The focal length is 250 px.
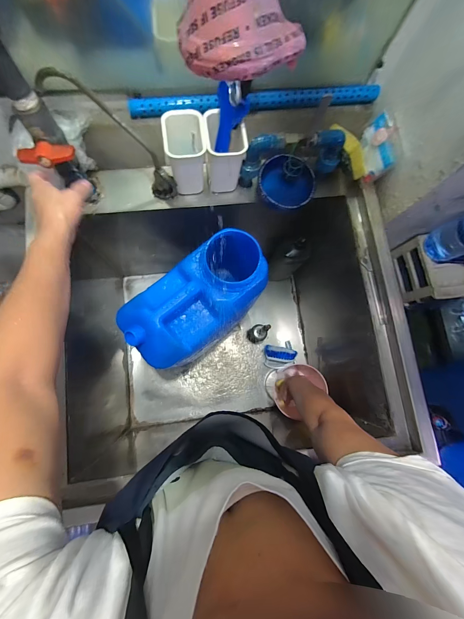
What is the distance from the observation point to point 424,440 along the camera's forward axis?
18.25 inches

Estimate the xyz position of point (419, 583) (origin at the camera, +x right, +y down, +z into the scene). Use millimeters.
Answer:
(125, 184, 166)

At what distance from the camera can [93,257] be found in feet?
2.15

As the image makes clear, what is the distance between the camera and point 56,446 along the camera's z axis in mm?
408

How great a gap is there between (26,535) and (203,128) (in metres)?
0.56

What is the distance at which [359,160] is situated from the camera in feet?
1.70

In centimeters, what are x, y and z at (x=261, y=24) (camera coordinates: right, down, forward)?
(1.4, -14.2, 13.4)

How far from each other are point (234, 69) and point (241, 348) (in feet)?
2.56

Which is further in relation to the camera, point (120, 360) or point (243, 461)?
point (120, 360)

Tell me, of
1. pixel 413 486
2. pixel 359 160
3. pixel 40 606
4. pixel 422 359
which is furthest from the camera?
pixel 422 359

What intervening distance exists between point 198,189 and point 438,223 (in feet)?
1.80

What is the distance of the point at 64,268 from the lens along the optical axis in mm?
340

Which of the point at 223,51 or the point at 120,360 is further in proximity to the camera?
the point at 120,360

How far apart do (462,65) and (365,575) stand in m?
0.62

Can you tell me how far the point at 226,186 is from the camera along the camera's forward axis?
0.56m

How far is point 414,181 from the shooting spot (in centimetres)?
49.2

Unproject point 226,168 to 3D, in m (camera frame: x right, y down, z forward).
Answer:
(-0.013, -0.288, 0.534)

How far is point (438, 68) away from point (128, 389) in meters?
0.99

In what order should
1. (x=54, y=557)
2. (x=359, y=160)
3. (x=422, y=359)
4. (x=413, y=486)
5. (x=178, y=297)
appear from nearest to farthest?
(x=54, y=557)
(x=413, y=486)
(x=178, y=297)
(x=359, y=160)
(x=422, y=359)

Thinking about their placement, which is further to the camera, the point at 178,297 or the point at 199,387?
the point at 199,387

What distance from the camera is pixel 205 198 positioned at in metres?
0.56

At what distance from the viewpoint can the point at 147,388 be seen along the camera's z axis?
0.82 metres

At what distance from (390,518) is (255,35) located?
341 millimetres
